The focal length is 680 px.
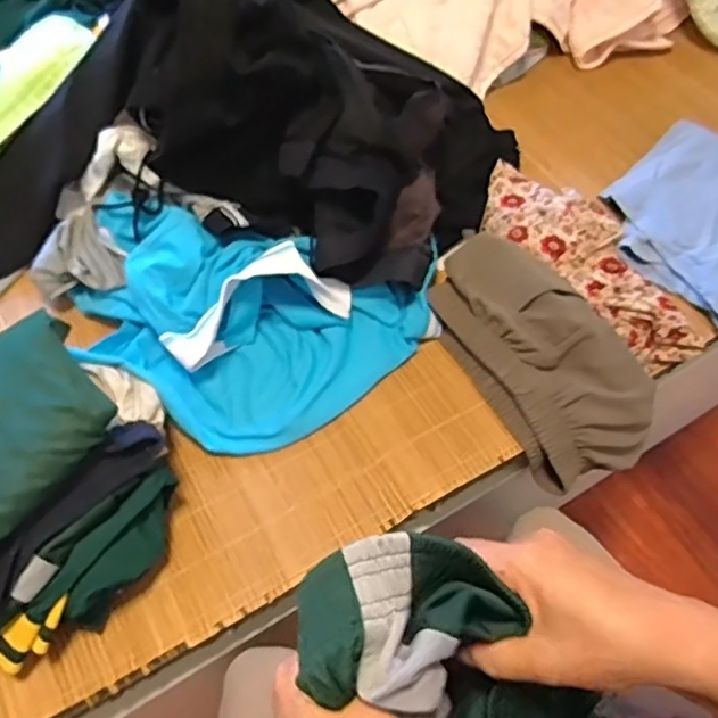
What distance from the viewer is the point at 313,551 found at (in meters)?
0.713

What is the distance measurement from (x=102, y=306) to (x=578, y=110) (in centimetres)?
76.2

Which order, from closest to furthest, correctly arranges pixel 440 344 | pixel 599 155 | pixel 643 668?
pixel 643 668 → pixel 440 344 → pixel 599 155

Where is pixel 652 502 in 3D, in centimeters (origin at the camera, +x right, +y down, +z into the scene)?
(49.8, 24.3, 115.7)

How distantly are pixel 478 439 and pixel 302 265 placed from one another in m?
0.280

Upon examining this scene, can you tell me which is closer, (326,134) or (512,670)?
(512,670)

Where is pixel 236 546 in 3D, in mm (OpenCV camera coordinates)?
(-128, 195, 716)

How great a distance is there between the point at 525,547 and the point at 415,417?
0.426 m

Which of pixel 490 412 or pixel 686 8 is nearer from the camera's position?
pixel 490 412

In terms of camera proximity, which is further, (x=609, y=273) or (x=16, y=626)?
(x=609, y=273)

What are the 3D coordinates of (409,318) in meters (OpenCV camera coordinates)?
(0.061, -0.050, 0.819)

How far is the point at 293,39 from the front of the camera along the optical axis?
70.3 cm

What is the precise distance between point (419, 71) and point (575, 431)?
502 millimetres

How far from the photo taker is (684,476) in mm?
1170

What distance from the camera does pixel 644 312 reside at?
785 millimetres

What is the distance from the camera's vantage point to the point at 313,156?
2.518ft

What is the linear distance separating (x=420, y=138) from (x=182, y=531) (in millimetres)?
508

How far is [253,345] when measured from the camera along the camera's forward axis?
82.3 cm

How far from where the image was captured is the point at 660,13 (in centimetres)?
108.8

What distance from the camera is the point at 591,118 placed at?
1046mm

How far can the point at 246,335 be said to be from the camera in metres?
0.824

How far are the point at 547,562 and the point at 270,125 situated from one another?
0.592 metres

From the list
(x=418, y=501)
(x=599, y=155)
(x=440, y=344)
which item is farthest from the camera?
(x=599, y=155)
